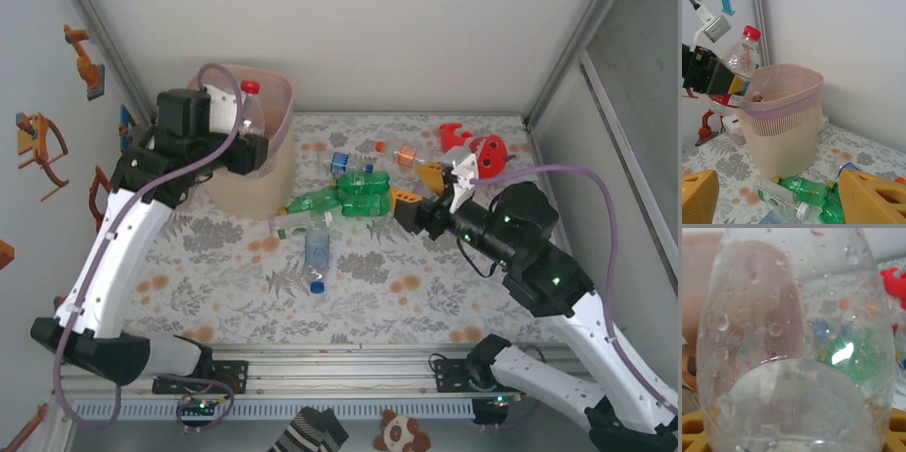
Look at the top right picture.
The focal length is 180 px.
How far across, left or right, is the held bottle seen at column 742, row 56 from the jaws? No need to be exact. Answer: The side offset from the fingertips to the held bottle seen at column 742, row 56 works out to 6 cm left.
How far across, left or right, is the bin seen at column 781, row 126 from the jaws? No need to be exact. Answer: The side offset from the fingertips to the bin seen at column 781, row 126 works out to 1 cm right.
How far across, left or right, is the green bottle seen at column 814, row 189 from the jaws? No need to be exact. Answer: The side offset from the fingertips to the green bottle seen at column 814, row 189 works out to 10 cm right.
